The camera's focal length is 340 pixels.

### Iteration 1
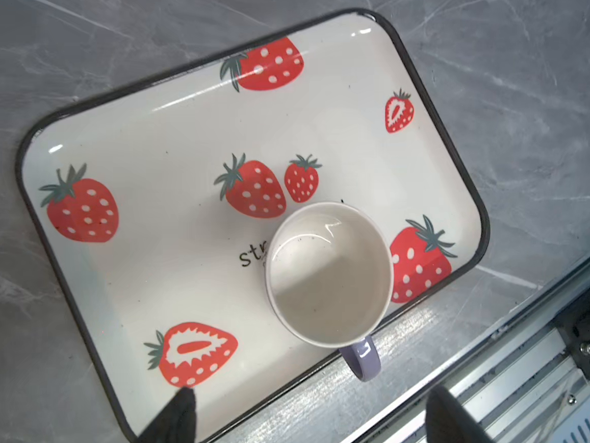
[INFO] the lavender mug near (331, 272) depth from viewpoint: 0.302 m
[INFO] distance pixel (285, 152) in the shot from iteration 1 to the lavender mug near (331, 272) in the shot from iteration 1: 0.111 m

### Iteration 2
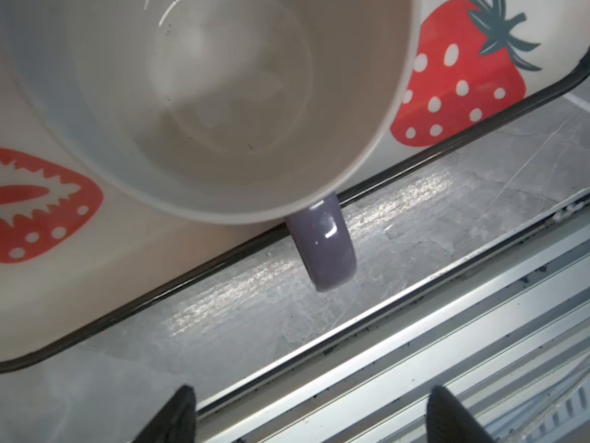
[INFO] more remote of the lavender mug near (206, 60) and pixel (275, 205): The lavender mug near (206, 60)
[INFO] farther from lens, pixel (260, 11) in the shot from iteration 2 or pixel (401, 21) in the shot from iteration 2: Pixel (260, 11) in the shot from iteration 2
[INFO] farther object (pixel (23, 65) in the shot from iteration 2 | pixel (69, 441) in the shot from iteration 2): Pixel (69, 441) in the shot from iteration 2
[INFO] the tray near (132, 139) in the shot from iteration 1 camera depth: 0.298 m
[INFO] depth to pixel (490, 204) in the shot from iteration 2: 0.188 m
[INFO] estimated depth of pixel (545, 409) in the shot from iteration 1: 0.329 m
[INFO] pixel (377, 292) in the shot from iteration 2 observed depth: 0.191 m
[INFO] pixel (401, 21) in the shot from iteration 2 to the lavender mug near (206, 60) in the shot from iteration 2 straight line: 0.093 m
